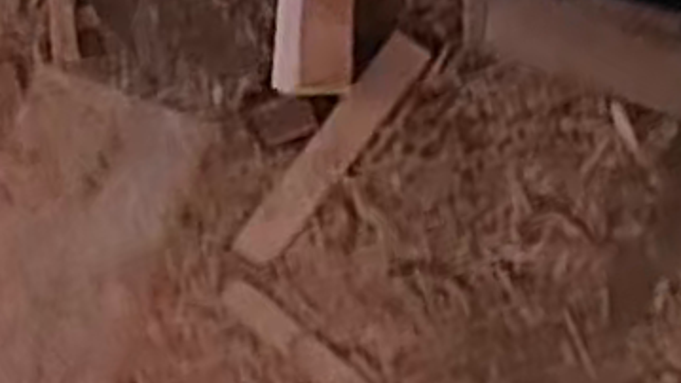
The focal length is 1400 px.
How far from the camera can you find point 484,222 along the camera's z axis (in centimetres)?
115.4

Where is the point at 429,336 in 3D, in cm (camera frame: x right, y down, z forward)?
(7.2, 11.7, 113.5)

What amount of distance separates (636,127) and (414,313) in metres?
0.240

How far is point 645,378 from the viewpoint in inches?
44.50

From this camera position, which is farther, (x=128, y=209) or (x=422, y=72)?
(x=422, y=72)

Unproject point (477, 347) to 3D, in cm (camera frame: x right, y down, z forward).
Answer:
(11.0, 12.6, 113.8)

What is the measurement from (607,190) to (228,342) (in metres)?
0.334

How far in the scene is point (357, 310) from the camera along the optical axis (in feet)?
3.730

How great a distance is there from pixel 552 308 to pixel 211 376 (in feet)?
0.923

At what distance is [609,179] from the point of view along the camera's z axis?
1155 millimetres

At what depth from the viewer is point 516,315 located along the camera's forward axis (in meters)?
1.144

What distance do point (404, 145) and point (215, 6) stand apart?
0.204m

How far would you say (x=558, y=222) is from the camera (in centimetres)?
115.2

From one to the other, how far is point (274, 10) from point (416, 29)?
123mm

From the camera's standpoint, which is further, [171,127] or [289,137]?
[289,137]

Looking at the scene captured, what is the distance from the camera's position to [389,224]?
1145mm

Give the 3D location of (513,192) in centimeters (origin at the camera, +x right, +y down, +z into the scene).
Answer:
(14.3, 0.1, 116.0)

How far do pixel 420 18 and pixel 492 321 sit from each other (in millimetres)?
261

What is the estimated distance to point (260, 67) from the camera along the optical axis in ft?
3.909

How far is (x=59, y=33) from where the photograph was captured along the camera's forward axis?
1.198m

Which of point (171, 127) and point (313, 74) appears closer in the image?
point (171, 127)
